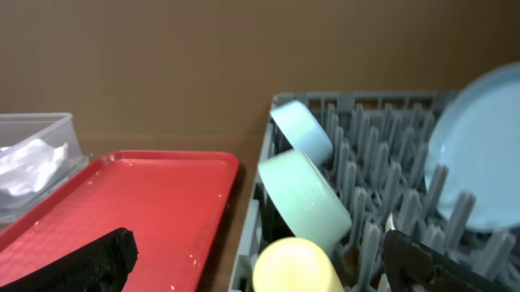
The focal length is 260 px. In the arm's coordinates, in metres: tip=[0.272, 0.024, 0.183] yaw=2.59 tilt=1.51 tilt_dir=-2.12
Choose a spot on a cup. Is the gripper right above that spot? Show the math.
Cup: pixel (296, 266)
Spot straight below the gripper: below the image
Gap right in the image ≈ 0.023 m
Gap up in the image ≈ 0.055 m
Image right, in the arm's axes = (cos(yaw), sin(yaw)) = (cos(2.59), sin(2.59)) = (-0.852, 0.524)
Image up, in the arm's axes = (-sin(yaw), cos(yaw)) = (-0.524, -0.852)
Move = gap right · image right + gap up · image up = 0.023 · (-0.852, 0.524) + 0.055 · (-0.524, -0.852) = (-0.048, -0.035) m
Target = tip + move = (0.272, 0.024) + (-0.048, -0.035) = (0.224, -0.011) m
Distance to move = √((-0.048)² + (-0.035)²) = 0.059 m
Lined up (within 0.02 m)? 0.059 ≥ 0.02, so no
